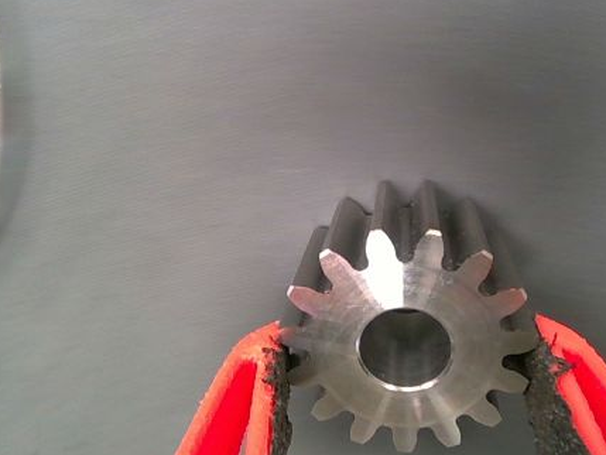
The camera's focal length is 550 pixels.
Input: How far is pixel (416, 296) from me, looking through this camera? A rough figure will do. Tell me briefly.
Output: Approximately 81 millimeters.
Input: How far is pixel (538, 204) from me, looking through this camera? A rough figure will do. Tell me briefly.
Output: Approximately 102 millimeters.
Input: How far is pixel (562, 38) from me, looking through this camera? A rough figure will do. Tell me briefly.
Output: Approximately 90 millimeters.
